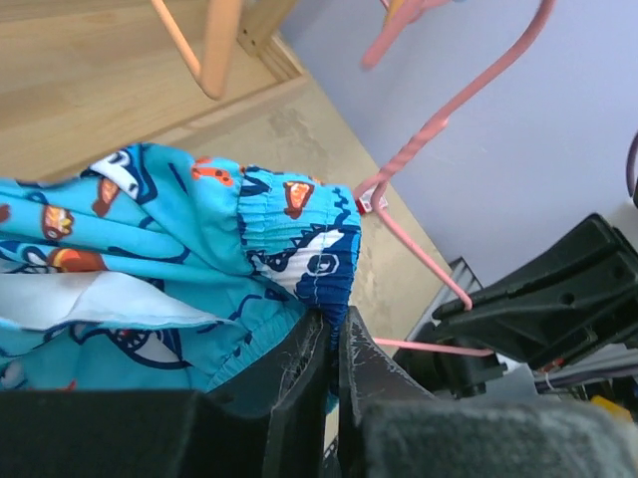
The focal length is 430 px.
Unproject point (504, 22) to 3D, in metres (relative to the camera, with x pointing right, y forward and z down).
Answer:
(0.291, 0.645, -0.339)

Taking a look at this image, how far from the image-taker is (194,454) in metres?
0.032

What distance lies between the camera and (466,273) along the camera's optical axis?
86.1cm

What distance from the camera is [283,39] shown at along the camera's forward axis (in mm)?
890

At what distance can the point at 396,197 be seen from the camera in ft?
2.779

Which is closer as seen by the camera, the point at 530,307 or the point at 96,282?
the point at 96,282

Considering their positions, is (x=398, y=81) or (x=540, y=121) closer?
(x=540, y=121)

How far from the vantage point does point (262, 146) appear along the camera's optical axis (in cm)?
67.9

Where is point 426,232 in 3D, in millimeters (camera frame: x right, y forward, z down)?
(226, 886, -13)

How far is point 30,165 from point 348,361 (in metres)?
0.493

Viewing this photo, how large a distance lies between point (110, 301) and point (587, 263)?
265mm

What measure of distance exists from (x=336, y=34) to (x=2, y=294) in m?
0.807

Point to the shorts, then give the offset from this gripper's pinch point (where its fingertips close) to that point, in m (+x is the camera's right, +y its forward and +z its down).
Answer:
(307, 250), offset (-0.009, -0.027, -0.023)

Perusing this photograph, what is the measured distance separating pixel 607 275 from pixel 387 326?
45.1 cm

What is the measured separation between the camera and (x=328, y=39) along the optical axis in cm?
83.3

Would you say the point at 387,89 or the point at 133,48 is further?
the point at 387,89

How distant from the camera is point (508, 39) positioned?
65.3 cm

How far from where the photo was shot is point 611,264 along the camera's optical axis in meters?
0.245
